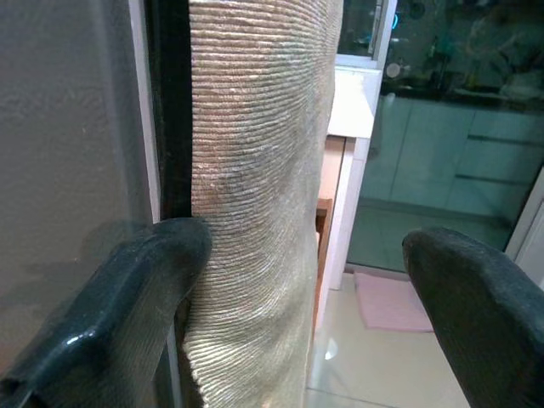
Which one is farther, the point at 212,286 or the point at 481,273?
the point at 212,286

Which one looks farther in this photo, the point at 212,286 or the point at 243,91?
the point at 212,286

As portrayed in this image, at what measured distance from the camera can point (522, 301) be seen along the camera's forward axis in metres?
0.06

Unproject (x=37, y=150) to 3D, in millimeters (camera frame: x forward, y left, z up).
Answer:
(97, 65, 16)

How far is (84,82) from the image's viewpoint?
0.282 feet

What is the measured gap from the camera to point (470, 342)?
7.2 centimetres

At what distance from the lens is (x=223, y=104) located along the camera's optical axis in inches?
3.57

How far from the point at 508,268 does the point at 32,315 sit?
16.0cm

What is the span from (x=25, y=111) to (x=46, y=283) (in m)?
0.07

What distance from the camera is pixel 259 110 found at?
0.09 metres

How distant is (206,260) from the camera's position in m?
0.10

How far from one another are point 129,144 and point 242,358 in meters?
0.09

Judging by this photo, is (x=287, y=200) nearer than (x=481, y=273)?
No

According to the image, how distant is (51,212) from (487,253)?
0.393 ft

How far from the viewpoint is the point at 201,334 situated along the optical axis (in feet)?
0.39

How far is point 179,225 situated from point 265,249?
0.04 metres

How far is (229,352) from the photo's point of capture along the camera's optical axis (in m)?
0.13

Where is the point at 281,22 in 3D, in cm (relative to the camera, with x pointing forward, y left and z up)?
(9.0, -0.2, 4.8)

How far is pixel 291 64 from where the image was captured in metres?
0.10

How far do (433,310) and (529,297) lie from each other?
0.03 metres

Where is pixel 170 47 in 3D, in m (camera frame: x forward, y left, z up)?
(0.082, 0.024, 0.038)

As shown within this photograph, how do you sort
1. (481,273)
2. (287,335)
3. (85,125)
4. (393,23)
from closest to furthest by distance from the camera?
(481,273) < (85,125) < (287,335) < (393,23)

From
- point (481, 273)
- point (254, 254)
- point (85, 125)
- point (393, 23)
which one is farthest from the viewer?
point (393, 23)
